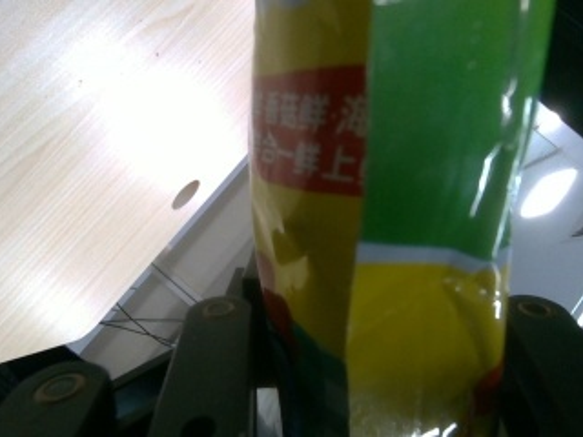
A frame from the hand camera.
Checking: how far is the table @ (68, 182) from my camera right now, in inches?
Around 12.8 inches
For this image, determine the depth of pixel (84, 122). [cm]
Around 28.8 centimeters
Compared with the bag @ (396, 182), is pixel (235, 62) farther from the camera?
Yes
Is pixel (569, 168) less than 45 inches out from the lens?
No
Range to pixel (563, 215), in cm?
Around 256.9 centimeters
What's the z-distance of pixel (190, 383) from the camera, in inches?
Around 2.3 inches
